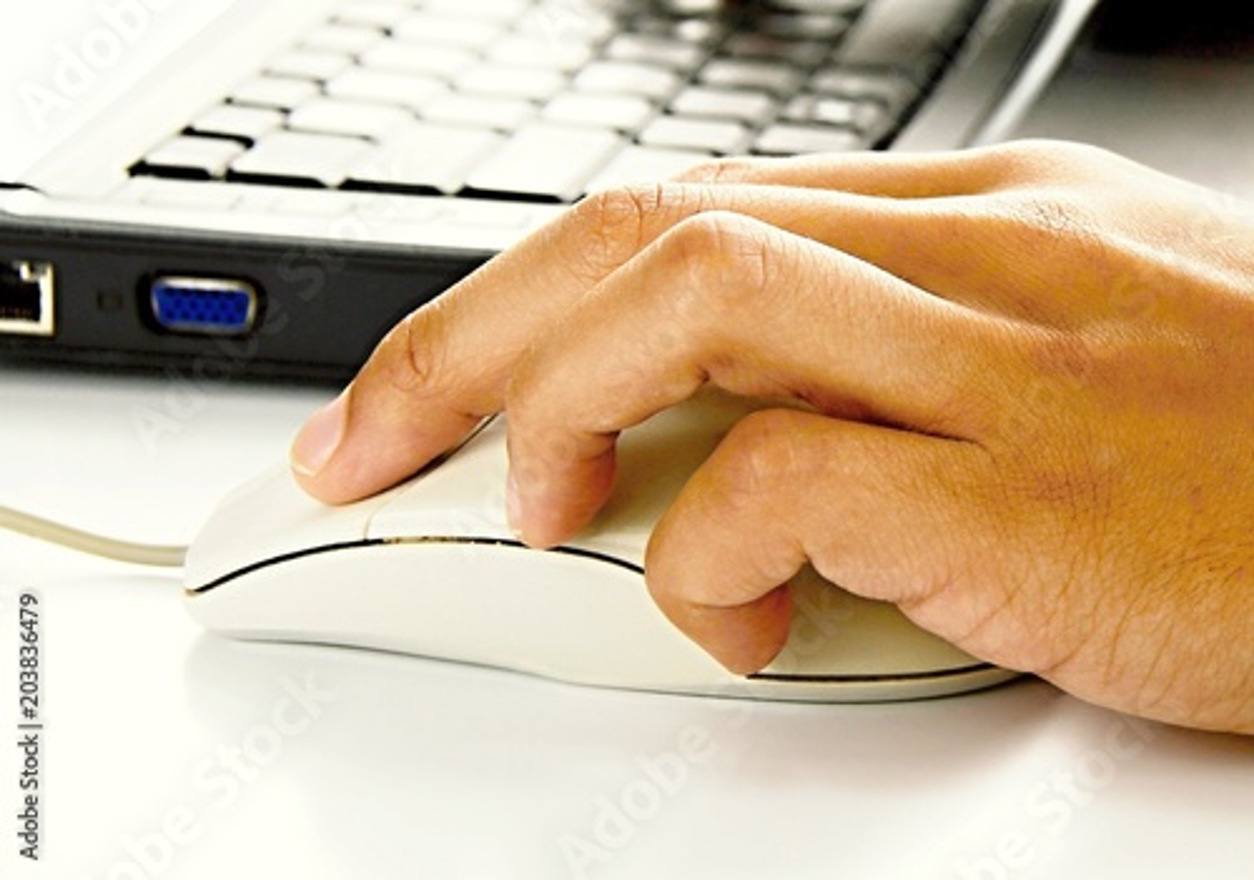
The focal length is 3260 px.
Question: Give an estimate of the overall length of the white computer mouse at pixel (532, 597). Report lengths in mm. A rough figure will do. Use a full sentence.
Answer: End to end, the white computer mouse at pixel (532, 597) spans about 111 mm.

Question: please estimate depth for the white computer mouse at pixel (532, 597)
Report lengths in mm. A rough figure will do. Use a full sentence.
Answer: The z-distance from the camera to the white computer mouse at pixel (532, 597) is 437 mm.

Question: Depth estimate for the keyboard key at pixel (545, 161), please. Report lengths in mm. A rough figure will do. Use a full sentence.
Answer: The keyboard key at pixel (545, 161) has a depth from the camera of 539 mm.

